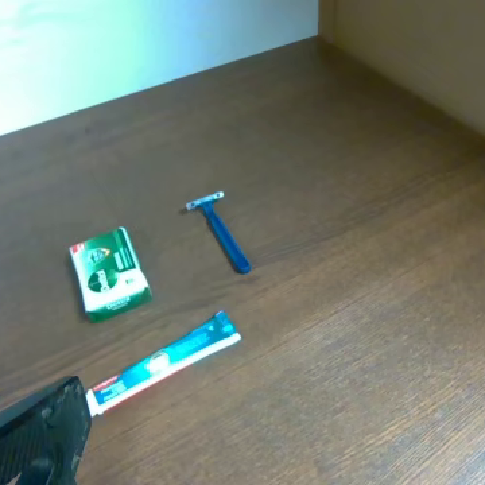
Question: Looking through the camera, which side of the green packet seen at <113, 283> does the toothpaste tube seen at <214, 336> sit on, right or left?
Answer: Right.

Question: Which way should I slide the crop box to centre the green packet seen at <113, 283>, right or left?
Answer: Left.

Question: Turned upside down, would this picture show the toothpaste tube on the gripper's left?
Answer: No.

